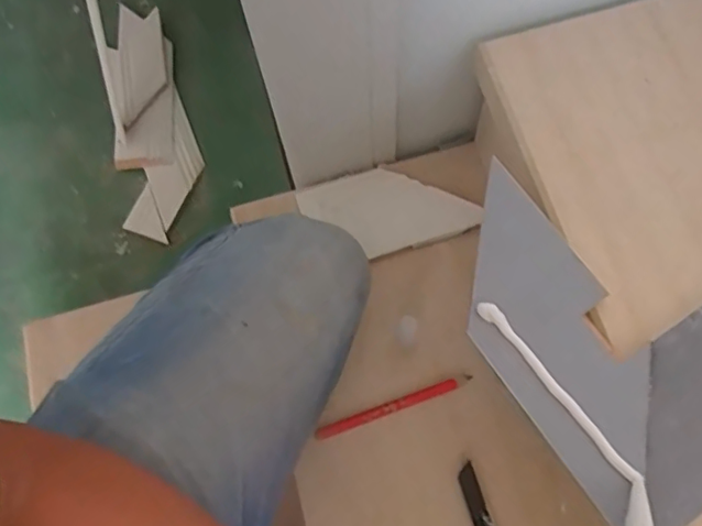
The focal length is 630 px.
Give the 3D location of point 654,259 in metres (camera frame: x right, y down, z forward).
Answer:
(0.223, -0.003, 0.462)

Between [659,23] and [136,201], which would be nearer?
[659,23]

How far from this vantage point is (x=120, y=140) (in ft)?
3.57

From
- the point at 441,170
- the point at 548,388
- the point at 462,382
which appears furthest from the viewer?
the point at 441,170

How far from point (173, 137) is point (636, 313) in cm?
88.4

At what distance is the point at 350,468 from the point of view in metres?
0.59

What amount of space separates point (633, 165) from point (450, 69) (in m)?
0.21

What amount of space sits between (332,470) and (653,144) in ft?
1.29

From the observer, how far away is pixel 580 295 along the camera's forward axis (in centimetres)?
45.1

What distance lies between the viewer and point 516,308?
441mm

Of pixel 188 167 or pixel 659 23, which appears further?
pixel 188 167

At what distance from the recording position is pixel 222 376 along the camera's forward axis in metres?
0.45

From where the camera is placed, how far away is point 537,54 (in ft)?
1.70

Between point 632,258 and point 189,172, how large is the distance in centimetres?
80.5

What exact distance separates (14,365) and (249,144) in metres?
0.54

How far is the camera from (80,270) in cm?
103.1

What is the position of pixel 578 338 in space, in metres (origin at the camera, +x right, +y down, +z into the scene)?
(0.158, 0.053, 0.438)

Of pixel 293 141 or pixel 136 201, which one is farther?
pixel 136 201

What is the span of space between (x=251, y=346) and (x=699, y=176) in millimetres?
365

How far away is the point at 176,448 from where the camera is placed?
0.42 meters

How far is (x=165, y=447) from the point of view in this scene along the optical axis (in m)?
0.42

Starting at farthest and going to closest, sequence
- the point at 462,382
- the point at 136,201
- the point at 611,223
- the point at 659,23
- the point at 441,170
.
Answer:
the point at 136,201
the point at 441,170
the point at 462,382
the point at 659,23
the point at 611,223

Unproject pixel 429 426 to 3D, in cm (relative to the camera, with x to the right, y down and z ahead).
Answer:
(7.5, 15.5, 59.7)
